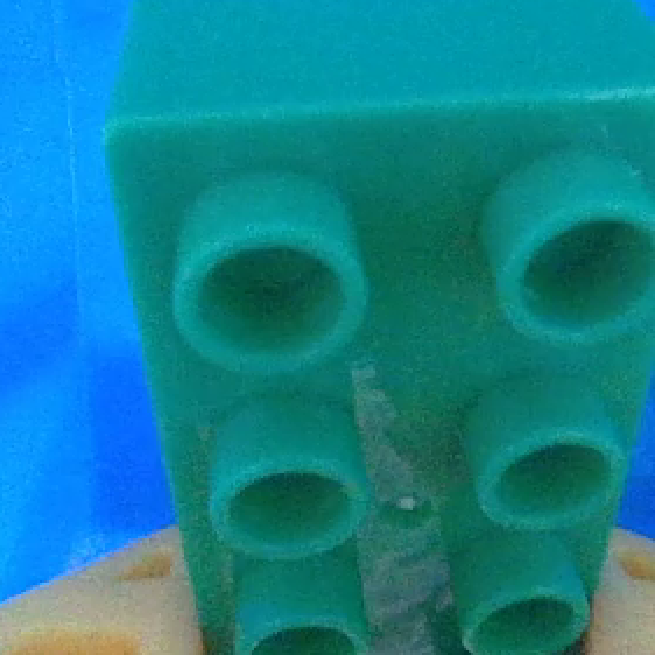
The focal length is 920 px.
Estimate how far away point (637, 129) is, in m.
0.051
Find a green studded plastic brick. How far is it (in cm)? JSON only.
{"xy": [404, 192], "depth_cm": 5.3}
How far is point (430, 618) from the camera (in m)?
0.075
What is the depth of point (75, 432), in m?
0.179
